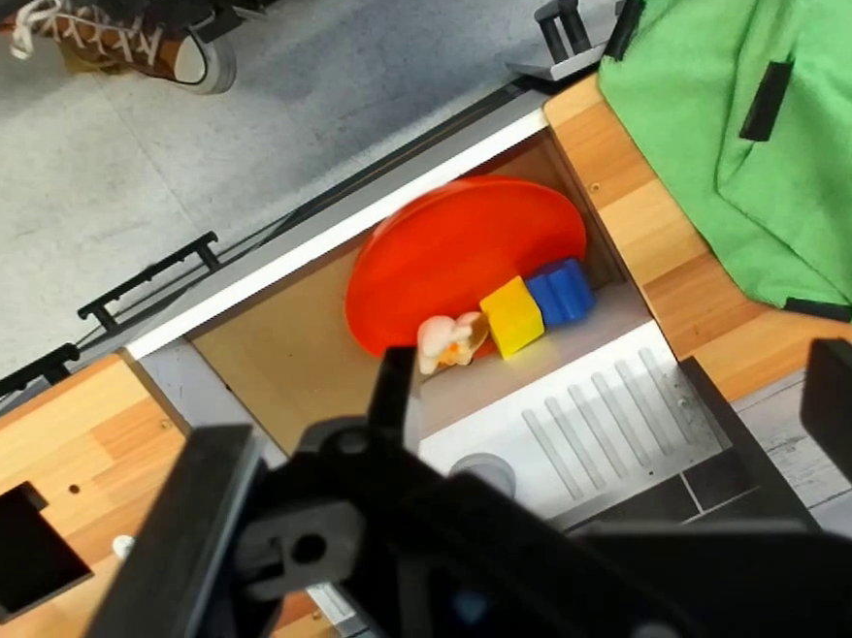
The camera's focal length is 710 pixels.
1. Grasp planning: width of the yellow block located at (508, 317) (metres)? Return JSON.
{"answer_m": 0.041}
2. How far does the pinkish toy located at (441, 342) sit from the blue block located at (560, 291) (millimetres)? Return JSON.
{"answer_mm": 97}
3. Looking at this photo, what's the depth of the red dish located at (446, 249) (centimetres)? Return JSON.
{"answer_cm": 51.9}
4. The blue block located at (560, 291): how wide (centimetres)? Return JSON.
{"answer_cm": 4.1}
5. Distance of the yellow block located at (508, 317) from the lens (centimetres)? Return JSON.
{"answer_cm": 54.9}
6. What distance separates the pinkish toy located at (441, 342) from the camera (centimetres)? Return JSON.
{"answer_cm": 53.6}
